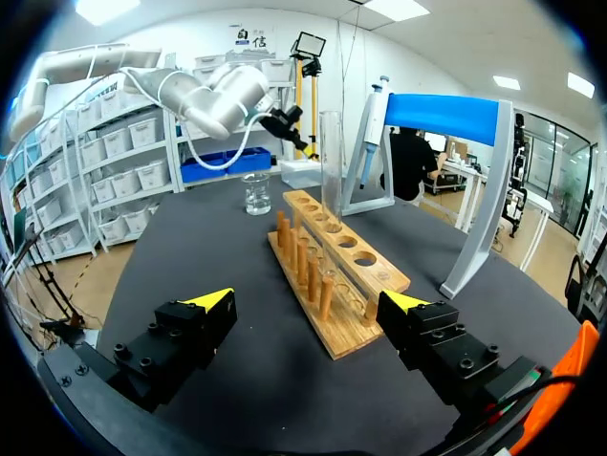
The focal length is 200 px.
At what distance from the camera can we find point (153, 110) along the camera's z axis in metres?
1.40

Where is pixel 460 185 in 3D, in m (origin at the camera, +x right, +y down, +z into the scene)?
(2.952, -0.768, 2.896)

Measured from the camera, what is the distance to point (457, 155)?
1.45m

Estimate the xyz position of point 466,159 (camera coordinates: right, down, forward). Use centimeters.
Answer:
(297.7, -122.8, 261.4)

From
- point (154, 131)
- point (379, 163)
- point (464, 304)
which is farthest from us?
point (379, 163)

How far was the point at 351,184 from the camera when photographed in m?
0.42

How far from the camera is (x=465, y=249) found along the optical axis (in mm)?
195

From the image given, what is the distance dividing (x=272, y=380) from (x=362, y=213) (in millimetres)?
384

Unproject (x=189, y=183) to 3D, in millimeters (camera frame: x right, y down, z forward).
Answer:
(-1022, -394, 1571)

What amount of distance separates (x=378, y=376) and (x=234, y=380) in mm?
135

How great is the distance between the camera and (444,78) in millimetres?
2584

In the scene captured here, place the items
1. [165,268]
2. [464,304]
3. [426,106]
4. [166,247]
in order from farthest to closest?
[166,247] > [165,268] > [426,106] > [464,304]

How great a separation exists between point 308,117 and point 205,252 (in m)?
2.33

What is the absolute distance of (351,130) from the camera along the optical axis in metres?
2.50

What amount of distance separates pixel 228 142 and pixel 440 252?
91.53 inches

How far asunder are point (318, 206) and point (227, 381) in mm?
240

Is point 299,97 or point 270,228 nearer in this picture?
point 270,228

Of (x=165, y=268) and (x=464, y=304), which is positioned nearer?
(x=464, y=304)

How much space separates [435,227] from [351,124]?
8.315 ft

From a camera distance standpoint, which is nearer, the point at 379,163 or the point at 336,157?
the point at 336,157

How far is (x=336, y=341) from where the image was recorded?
171 millimetres

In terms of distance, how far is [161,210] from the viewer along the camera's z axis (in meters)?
0.50

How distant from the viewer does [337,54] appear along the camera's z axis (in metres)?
1.91
